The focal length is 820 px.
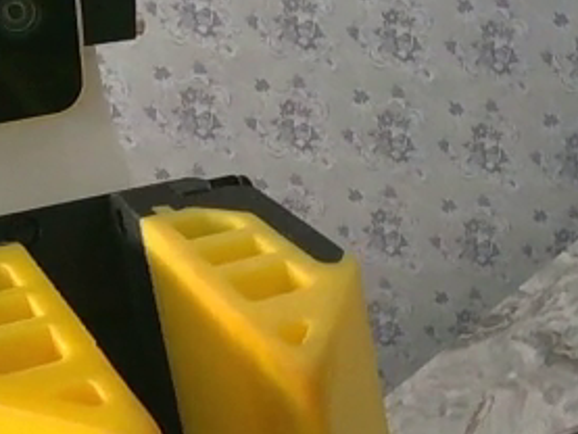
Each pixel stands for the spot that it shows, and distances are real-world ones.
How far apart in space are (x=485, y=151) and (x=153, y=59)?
12.07 inches

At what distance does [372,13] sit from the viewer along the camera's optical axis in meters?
0.717

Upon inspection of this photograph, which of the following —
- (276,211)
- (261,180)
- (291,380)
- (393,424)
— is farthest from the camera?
(261,180)

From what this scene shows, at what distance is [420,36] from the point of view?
727 mm

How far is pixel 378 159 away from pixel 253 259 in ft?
2.038

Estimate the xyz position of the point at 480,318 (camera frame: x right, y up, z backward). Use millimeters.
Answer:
(178, -96, -787)

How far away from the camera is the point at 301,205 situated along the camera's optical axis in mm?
740

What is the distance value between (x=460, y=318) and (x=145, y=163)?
0.328 metres

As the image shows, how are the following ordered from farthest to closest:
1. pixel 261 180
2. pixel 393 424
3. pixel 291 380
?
1. pixel 261 180
2. pixel 393 424
3. pixel 291 380

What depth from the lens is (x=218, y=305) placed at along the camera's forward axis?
0.386 ft

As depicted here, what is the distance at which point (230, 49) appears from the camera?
2.307 ft

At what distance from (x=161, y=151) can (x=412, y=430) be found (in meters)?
0.314

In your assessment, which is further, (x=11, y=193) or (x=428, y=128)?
(x=428, y=128)

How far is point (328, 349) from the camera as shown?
0.350 ft

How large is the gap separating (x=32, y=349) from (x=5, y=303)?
0.012 metres

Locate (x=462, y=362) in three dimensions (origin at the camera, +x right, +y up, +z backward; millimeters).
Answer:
(142, -121, -693)

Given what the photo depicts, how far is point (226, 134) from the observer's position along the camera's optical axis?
0.716 meters

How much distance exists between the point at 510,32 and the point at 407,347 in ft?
0.976

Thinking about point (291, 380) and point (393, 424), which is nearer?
point (291, 380)

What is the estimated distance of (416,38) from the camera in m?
0.727

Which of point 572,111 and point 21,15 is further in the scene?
point 572,111

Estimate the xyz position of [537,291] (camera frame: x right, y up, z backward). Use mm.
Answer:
(204, -62, -701)

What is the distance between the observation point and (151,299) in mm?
150
